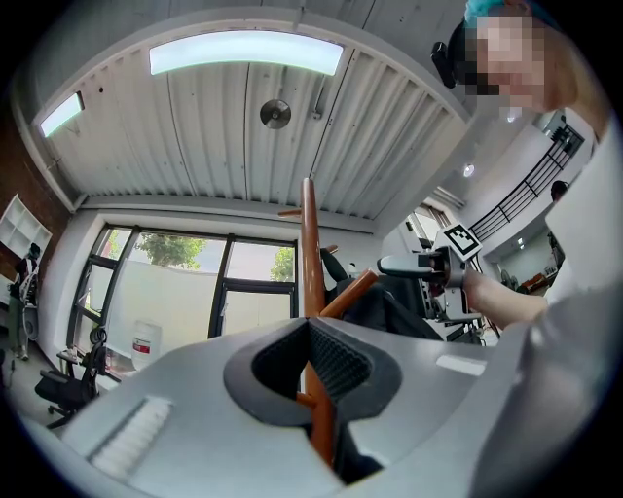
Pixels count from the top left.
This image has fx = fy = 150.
**Pick the nearer of the spot at <201, 252> and the spot at <253, 158>.**
The spot at <253, 158>.

**What's the camera's distance to the spot at <207, 267>?**
~1.68m.

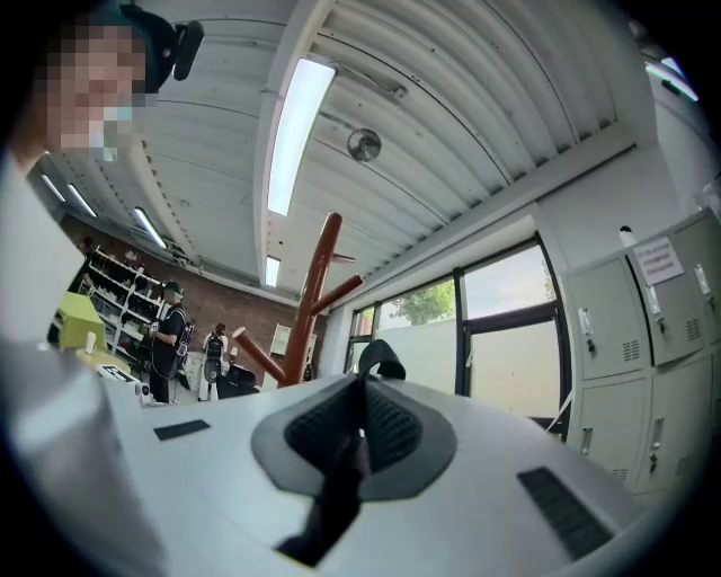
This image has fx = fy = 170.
**Pick the nearer of the spot at <328, 312> and the spot at <317, 420>.**
The spot at <317, 420>.

**What's the camera's distance to the spot at <312, 408>?**
~0.07m.

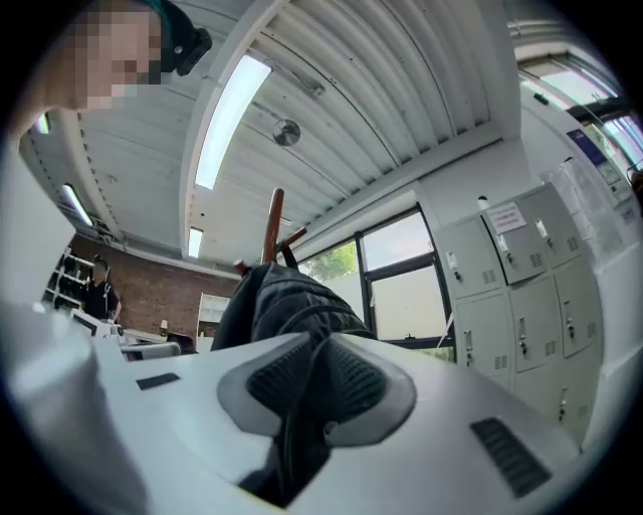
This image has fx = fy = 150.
**Pick the nearer of the spot at <349, 259> and the spot at <202, 175>.**
The spot at <202, 175>.

**What's the camera's distance to the spot at <364, 238>?**
~2.18m.

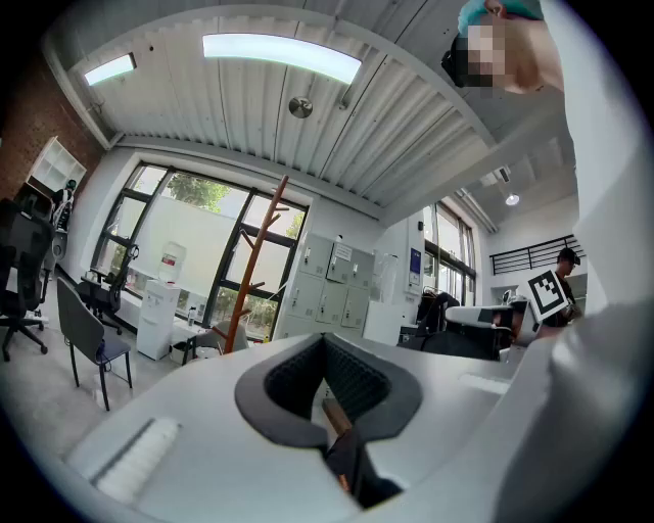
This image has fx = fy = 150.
**What's the camera's distance to the spot at <273, 327>?**
~2.10m.

